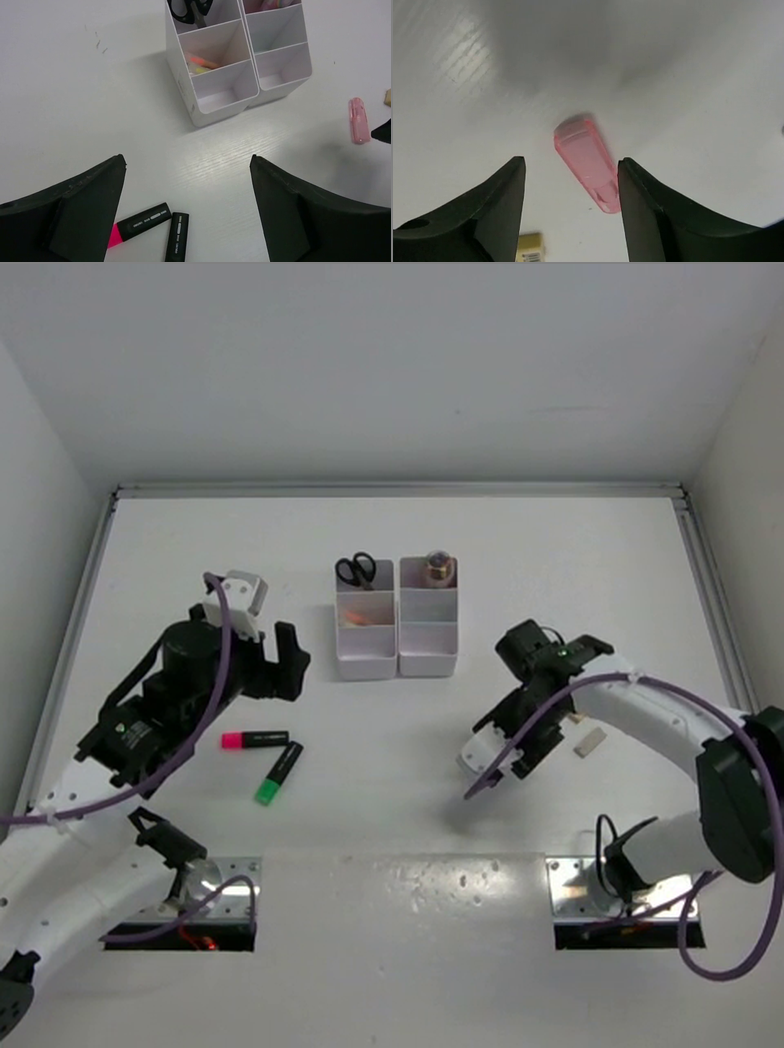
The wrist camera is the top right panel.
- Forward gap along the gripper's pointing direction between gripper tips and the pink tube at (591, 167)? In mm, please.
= 30
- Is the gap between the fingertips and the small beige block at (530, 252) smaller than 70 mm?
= no
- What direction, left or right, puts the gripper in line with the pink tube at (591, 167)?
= right
